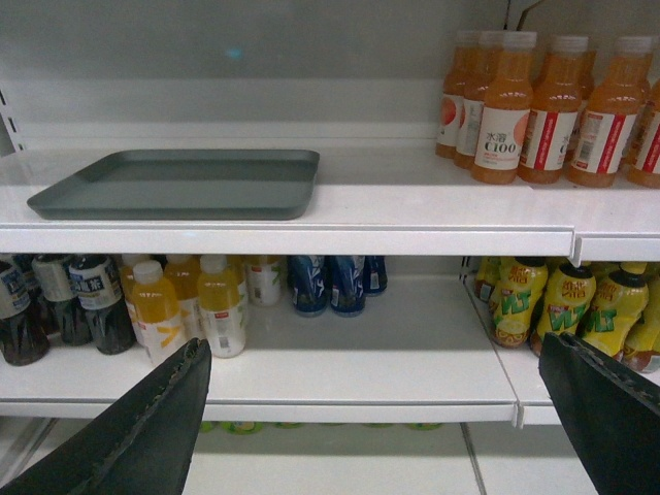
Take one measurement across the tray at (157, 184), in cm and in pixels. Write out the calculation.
Actual size: about 34.6 cm
Opposite edges: (55, 184), (314, 184)
Size in the image = 314 - 55 = 259 px
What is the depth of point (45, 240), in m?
0.477
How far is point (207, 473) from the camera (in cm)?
79.1
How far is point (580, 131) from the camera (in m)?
0.592
